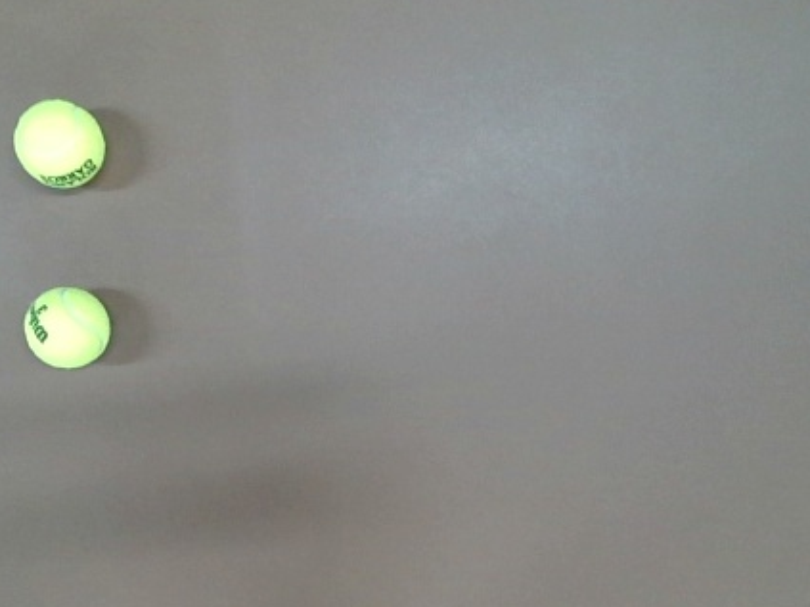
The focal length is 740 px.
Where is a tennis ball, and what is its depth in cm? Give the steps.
Pixel: (58, 140)
Edges: (30, 173), (89, 114)
Apparent span = √((89 - 30)² + (173 - 114)²) = 83 px
Physical span ≈ 6.6 cm
Distance from the camera = focal length × physical span / apparent span = 740 × 6.6 / 83 = 58.8 cm
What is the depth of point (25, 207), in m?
0.636
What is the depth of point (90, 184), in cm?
63.3
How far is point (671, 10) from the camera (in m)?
0.604
